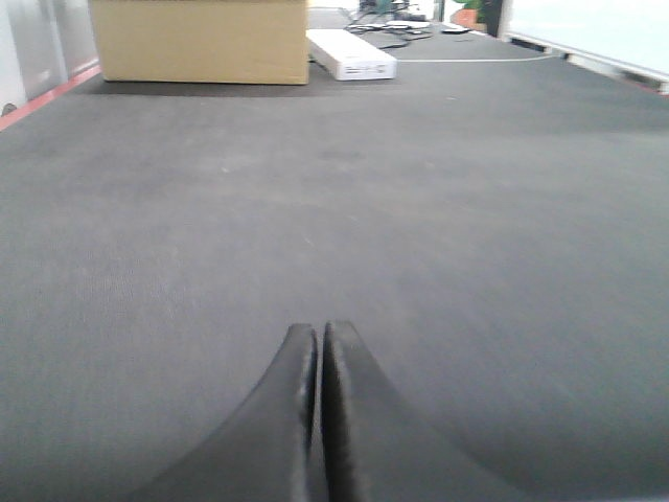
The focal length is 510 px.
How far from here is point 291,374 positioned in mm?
91

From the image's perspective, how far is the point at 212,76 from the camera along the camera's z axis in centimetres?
115.9

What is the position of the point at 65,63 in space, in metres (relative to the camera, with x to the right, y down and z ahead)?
(-0.618, -0.398, 1.261)

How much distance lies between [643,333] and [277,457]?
16.14 inches

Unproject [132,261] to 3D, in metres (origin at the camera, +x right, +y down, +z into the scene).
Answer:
(-0.173, 0.031, 0.475)

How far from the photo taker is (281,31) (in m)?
1.12

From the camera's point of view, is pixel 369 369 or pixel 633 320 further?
pixel 633 320

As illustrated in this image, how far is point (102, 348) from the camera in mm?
367

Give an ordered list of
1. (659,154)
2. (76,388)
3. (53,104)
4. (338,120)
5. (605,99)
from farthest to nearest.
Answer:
(605,99) > (53,104) > (338,120) > (659,154) > (76,388)

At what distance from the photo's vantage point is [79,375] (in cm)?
34.4

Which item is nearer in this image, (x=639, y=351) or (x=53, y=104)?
(x=639, y=351)

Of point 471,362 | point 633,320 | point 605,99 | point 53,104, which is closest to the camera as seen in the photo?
point 471,362

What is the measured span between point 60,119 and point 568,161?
0.82 m

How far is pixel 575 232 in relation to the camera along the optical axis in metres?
0.53

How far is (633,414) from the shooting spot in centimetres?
32.2

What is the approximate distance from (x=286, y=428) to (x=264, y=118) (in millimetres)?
876

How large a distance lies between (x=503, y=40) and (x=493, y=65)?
55.9cm

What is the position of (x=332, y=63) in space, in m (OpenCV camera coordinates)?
(0.028, -0.399, 1.257)

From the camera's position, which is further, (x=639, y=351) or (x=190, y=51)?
(x=190, y=51)

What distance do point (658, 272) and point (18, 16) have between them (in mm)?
1184

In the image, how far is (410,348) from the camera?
370 mm

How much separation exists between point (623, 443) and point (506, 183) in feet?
1.30

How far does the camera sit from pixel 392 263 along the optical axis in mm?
476
